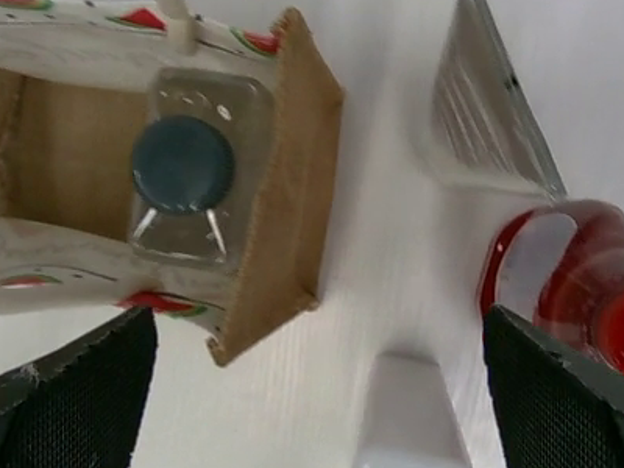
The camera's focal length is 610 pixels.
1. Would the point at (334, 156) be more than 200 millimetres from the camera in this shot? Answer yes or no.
yes
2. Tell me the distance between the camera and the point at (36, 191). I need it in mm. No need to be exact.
405
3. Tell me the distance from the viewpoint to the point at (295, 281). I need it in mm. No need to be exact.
327
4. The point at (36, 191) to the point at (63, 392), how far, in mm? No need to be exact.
342
